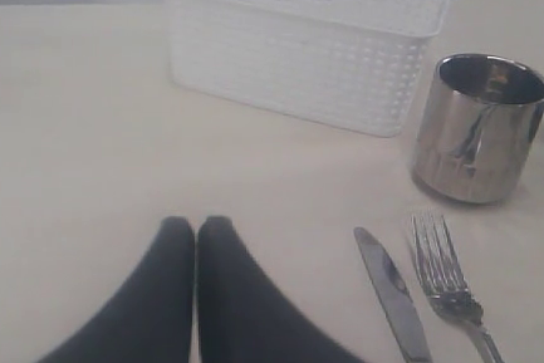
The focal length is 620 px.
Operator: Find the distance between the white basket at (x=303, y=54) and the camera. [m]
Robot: Estimated at 0.459 meters.
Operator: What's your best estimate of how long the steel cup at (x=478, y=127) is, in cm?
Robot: Probably 10.2 centimeters.
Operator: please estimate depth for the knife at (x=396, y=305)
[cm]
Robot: 33.9 centimeters or so.
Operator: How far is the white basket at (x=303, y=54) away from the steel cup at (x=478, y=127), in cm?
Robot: About 13.3 centimeters, straight-line.
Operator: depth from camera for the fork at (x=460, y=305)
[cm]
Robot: I'd estimate 34.0 centimeters.
